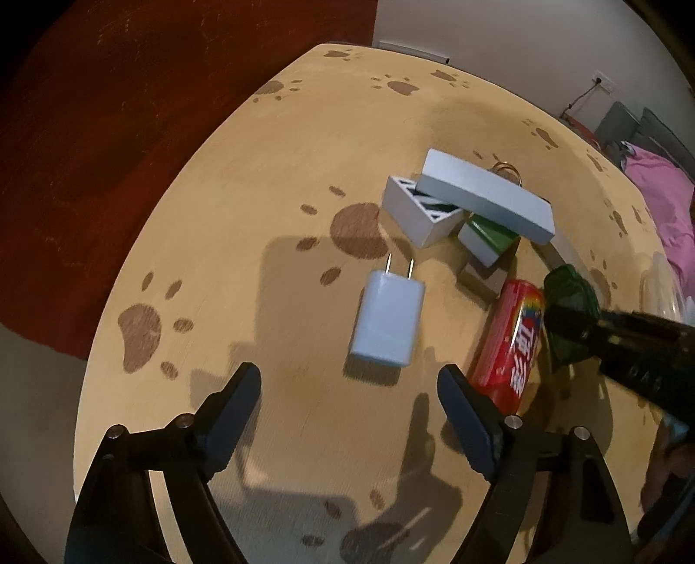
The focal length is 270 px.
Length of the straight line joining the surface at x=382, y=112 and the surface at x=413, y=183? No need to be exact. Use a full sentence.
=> distance from the surface at x=382, y=112 to the surface at x=413, y=183 is roughly 13cm
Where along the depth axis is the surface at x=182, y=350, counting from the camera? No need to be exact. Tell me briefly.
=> The depth of the surface at x=182, y=350 is 13cm.
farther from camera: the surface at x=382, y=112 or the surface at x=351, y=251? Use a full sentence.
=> Between the surface at x=382, y=112 and the surface at x=351, y=251, the more distant from the lens is the surface at x=382, y=112.
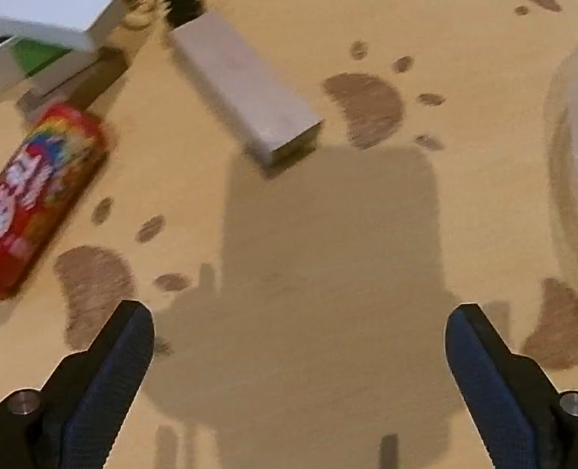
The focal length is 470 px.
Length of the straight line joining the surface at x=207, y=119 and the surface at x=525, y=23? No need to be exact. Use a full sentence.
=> distance from the surface at x=207, y=119 to the surface at x=525, y=23 is roughly 21cm
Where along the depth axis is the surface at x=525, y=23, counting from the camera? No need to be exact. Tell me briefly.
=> The depth of the surface at x=525, y=23 is 25cm.
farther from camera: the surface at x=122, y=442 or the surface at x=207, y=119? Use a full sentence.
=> Between the surface at x=122, y=442 and the surface at x=207, y=119, the more distant from the lens is the surface at x=207, y=119.
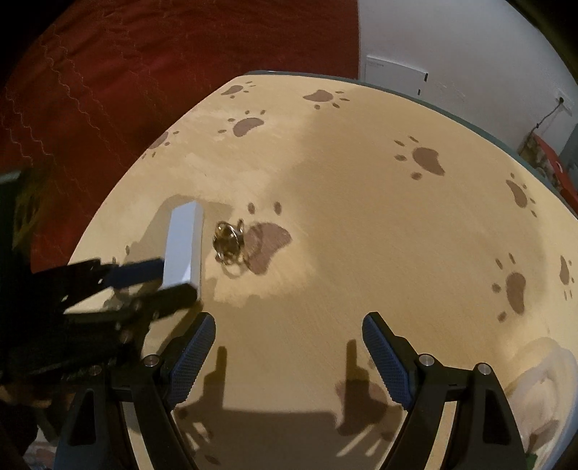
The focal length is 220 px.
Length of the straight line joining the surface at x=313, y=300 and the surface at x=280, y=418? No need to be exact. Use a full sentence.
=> distance from the surface at x=313, y=300 to the surface at x=280, y=418 is roughly 9cm
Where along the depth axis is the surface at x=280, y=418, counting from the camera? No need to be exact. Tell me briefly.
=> The depth of the surface at x=280, y=418 is 12cm.
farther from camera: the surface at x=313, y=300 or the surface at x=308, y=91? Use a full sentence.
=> Between the surface at x=313, y=300 and the surface at x=308, y=91, the more distant from the lens is the surface at x=308, y=91.
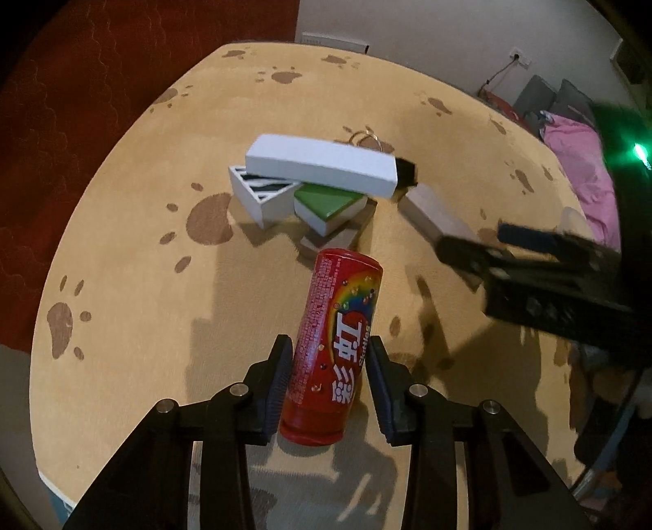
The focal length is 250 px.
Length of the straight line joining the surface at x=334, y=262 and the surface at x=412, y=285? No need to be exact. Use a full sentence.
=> distance from the surface at x=334, y=262 to the surface at x=412, y=285 is roughly 9cm
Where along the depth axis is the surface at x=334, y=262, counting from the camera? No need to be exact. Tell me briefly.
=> The depth of the surface at x=334, y=262 is 10cm.
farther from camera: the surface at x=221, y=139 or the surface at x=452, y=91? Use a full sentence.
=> Between the surface at x=221, y=139 and the surface at x=452, y=91, the more distant from the lens is the surface at x=452, y=91.
